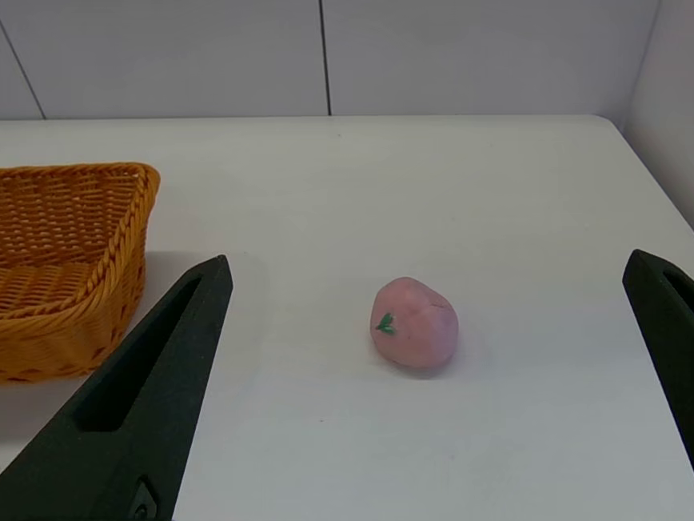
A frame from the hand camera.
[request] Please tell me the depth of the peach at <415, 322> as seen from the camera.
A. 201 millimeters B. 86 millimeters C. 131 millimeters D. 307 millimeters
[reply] D. 307 millimeters
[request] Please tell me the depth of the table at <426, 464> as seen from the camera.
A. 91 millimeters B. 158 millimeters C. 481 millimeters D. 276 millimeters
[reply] D. 276 millimeters
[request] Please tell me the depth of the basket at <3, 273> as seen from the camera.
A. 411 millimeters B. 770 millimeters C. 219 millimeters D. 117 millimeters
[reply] A. 411 millimeters
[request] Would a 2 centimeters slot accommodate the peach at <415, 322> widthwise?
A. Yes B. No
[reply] B. No
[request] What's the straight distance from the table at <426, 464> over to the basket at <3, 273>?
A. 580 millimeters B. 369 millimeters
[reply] B. 369 millimeters
